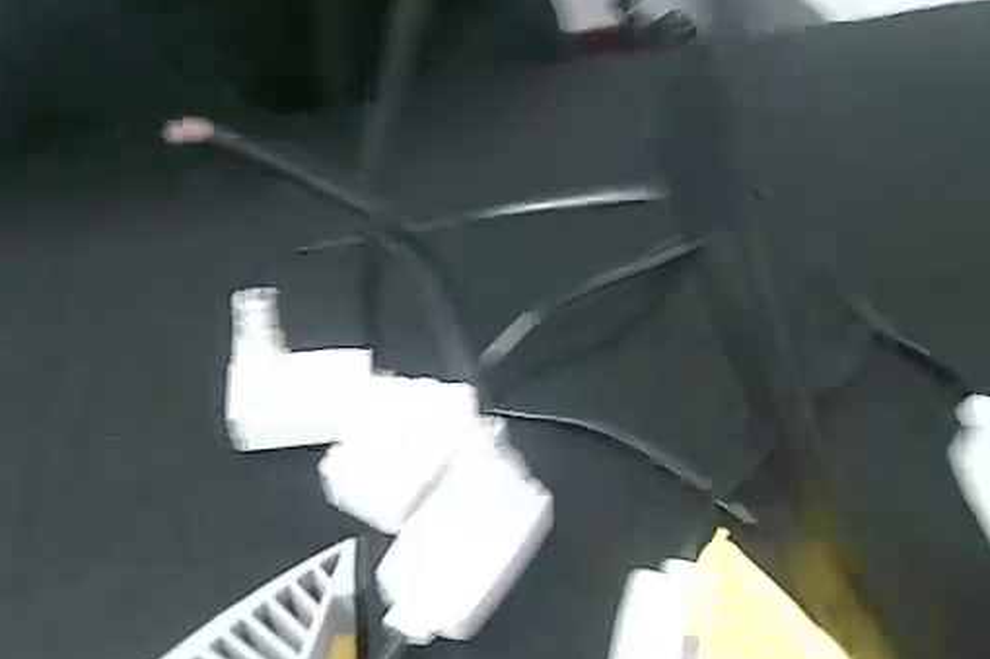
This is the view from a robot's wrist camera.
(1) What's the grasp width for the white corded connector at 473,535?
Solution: 3.7 centimetres
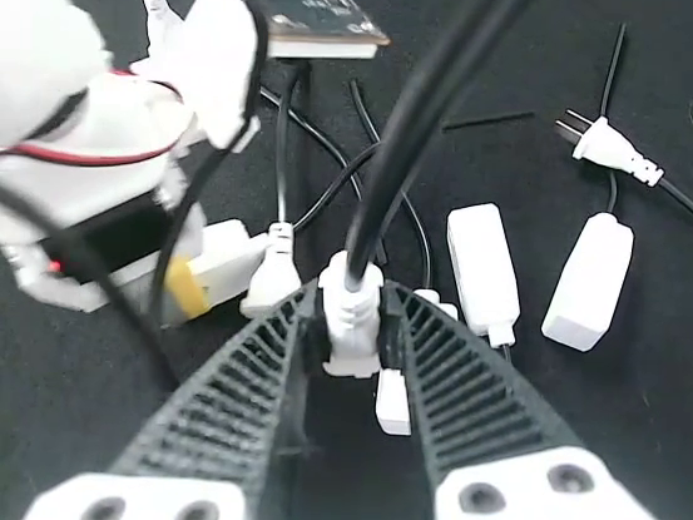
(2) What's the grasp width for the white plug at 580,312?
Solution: 2.3 centimetres
